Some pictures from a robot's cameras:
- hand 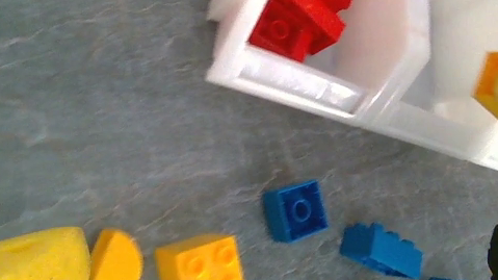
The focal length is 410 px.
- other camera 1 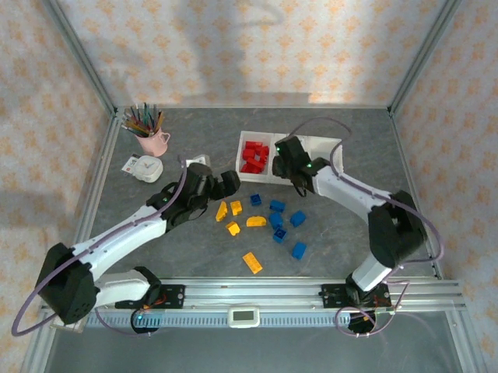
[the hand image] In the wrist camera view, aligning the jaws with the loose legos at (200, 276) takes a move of 4 cm left and 9 cm down.
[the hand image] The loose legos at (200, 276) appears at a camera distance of 20 cm.
